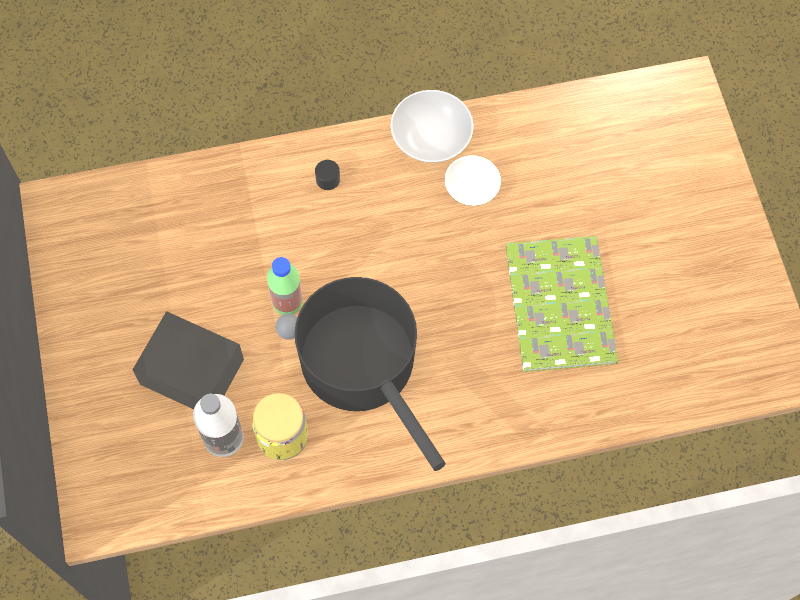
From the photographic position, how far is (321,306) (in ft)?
7.30

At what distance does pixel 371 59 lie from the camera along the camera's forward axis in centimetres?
321.1

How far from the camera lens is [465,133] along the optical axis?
2.39m

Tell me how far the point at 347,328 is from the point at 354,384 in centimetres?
10.3

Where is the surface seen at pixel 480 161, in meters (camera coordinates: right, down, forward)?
(0.146, -0.250, 2.370)

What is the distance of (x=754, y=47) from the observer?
3.24 metres

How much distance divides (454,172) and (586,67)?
0.98 meters

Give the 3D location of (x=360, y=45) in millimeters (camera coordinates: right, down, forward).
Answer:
(-97, -627, 3227)

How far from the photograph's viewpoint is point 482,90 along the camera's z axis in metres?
3.18

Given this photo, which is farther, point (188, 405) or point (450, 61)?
point (450, 61)

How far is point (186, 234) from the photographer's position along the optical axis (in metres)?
2.33

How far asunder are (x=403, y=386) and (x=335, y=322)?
167 millimetres

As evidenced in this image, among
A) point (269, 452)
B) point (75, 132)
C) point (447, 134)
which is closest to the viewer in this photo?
point (269, 452)

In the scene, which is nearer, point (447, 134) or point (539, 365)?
point (539, 365)

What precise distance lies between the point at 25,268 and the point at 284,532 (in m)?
0.84

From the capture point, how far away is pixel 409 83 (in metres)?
3.19

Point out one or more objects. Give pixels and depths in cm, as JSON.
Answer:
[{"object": "pot", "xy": [361, 350], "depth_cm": 224.2}, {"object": "jar", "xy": [280, 426], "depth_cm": 207.9}]

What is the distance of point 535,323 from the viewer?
2.25m
